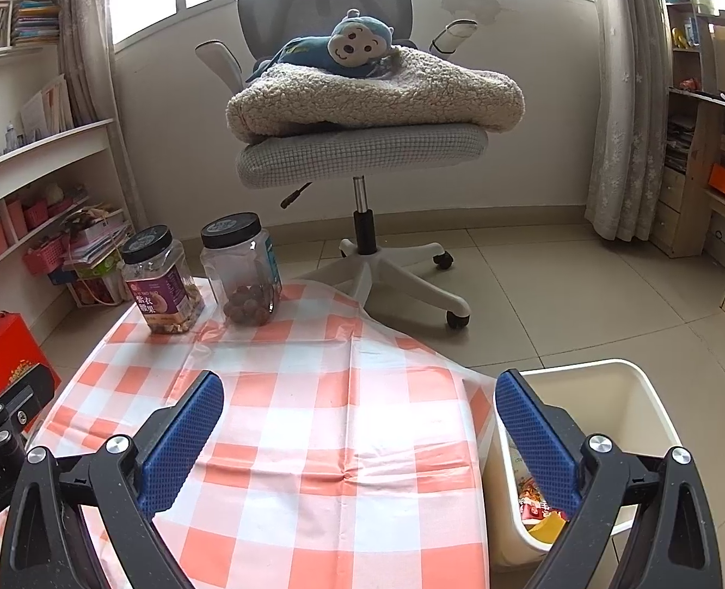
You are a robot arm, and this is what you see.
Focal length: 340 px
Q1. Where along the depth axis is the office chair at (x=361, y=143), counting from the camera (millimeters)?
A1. 503 mm.

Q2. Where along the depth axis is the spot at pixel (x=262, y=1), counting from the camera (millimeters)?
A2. 683 mm.

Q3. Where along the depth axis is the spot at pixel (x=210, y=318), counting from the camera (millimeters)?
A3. 535 mm.

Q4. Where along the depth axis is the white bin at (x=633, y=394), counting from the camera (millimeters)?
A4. 329 mm.

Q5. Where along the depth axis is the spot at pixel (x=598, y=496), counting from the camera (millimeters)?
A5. 45 mm.

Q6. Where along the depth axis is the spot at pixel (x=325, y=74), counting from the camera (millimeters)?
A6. 489 mm.

